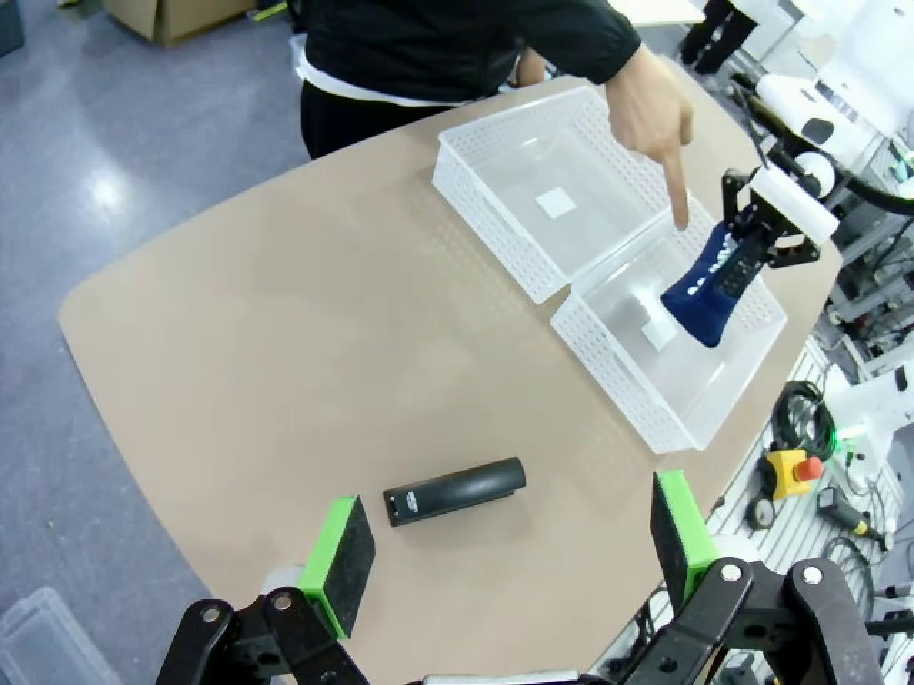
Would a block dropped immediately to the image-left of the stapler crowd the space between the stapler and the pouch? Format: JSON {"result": "no"}
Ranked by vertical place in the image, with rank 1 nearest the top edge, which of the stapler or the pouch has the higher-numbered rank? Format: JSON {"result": "the stapler"}
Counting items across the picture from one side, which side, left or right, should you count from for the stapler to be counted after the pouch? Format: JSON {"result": "right"}
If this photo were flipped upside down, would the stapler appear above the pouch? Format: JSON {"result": "yes"}
